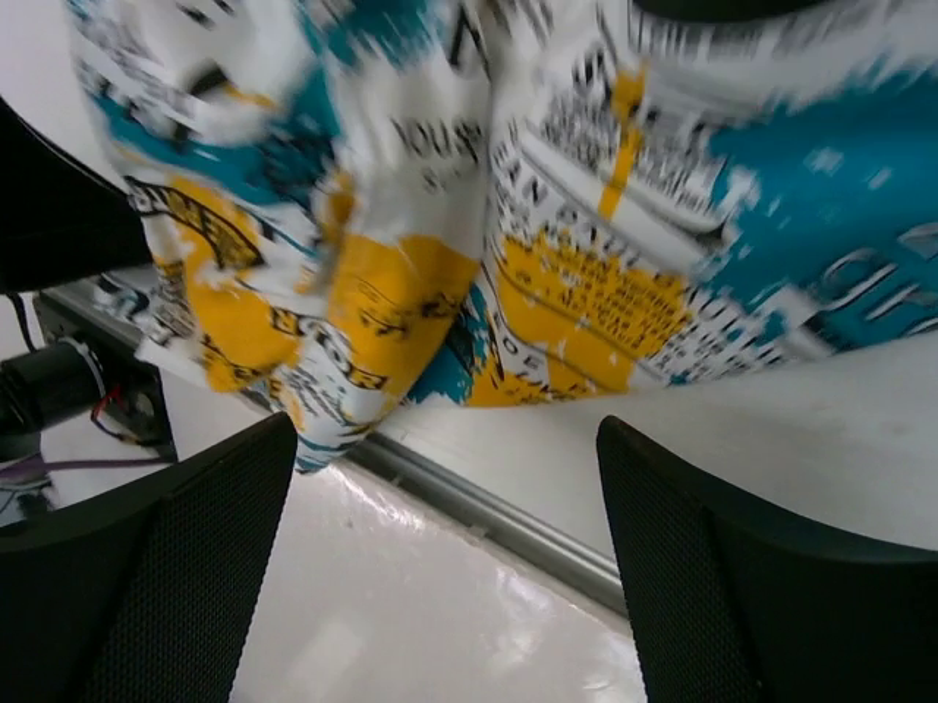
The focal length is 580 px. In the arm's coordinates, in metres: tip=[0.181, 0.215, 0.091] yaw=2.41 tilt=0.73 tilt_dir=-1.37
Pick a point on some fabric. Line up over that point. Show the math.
Fabric: pixel (484, 204)
Where the gripper would land: (572, 332)
Gap right in the picture ≈ -0.036 m
Gap up in the picture ≈ 0.040 m
Picture right, in the arm's axes = (cos(yaw), sin(yaw)) = (cos(2.41), sin(2.41)) = (-0.744, 0.668)
Picture up, in the arm's axes = (-sin(yaw), cos(yaw)) = (-0.668, -0.744)
Move = gap right × picture right + gap up × picture up = -0.036 × (-0.744, 0.668) + 0.040 × (-0.668, -0.744) = (0.000, -0.054) m
Target = tip + move = (0.181, 0.215) + (0.000, -0.054) = (0.181, 0.161) m
Distance to move = √(0.000² + (-0.054)²) = 0.054 m
Lined up before the move (within 0.02 m)? 0.054 ≥ 0.02, so no
